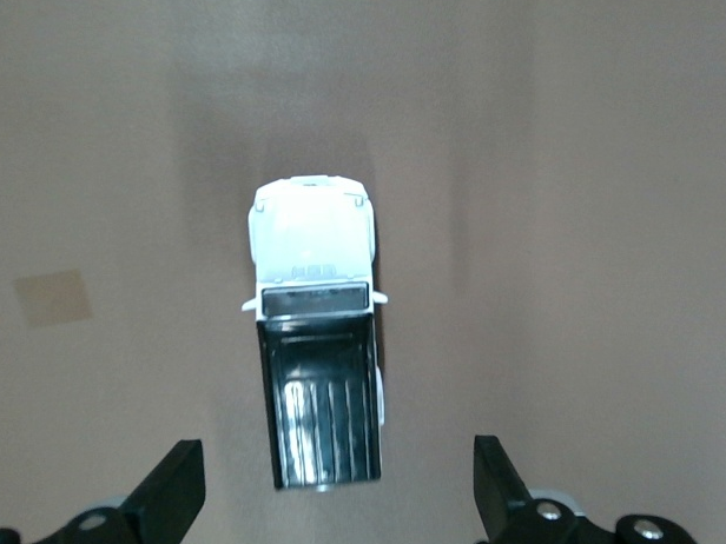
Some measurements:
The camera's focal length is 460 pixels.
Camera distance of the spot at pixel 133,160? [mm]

about 197 millimeters

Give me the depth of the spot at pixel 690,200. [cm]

about 21.6 centimeters

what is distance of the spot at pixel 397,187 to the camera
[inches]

about 8.1 inches

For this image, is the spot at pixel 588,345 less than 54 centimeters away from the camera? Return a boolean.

true

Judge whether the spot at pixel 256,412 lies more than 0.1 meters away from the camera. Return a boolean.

true

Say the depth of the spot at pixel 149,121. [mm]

about 194 millimeters

